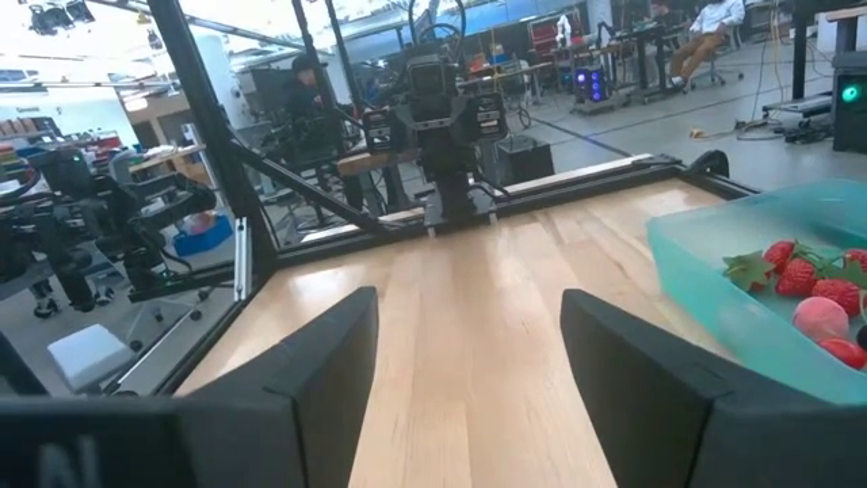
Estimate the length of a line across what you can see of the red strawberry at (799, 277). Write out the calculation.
Real span ≈ 3.1 cm
Edge pixels: (790, 296), (807, 262)
Apparent span = √((807 - 790)² + (296 - 262)²) = 38 px
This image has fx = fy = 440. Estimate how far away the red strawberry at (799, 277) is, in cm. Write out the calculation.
Distance from the camera = focal length × real span / apparent span = 440 × 3.1 / 38 = 35.9 cm
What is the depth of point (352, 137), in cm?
244.5
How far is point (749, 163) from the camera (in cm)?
322.1
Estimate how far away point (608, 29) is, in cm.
465.5
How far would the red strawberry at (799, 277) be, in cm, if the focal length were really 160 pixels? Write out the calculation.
Distance from the camera = focal length × real span / apparent span = 160 × 3.1 / 38 = 13.1 cm
